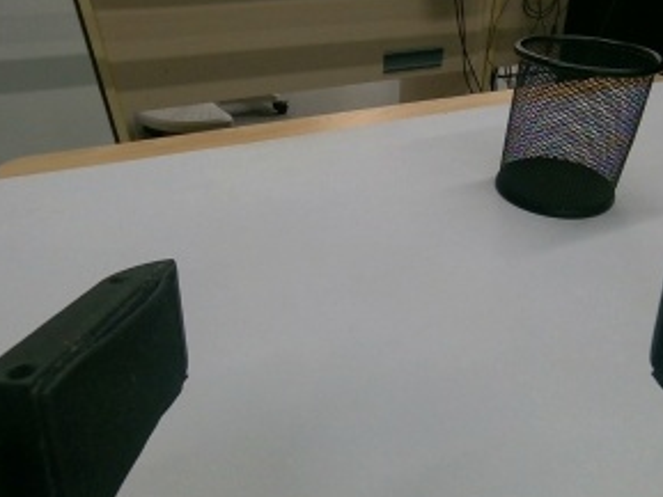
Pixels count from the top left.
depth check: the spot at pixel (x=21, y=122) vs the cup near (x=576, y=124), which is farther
Checking the spot at pixel (x=21, y=122) against the cup near (x=576, y=124), the farther from the camera turns out to be the spot at pixel (x=21, y=122).
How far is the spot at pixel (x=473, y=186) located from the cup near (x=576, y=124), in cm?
A string stretched from the spot at pixel (x=473, y=186) to the cup near (x=576, y=124) would measure 8.9 cm.
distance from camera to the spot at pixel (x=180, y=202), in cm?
The spot at pixel (x=180, y=202) has a depth from the camera of 35.4 cm.
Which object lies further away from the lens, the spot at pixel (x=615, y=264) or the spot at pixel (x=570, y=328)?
Of the spot at pixel (x=615, y=264) and the spot at pixel (x=570, y=328), the one sitting further away is the spot at pixel (x=615, y=264).
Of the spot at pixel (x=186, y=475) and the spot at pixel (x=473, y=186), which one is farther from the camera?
Of the spot at pixel (x=473, y=186) and the spot at pixel (x=186, y=475), the one sitting further away is the spot at pixel (x=473, y=186).
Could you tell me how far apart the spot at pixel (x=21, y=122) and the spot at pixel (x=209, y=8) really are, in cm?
The straight-line distance between the spot at pixel (x=21, y=122) and the spot at pixel (x=209, y=8) is 55.1 cm.
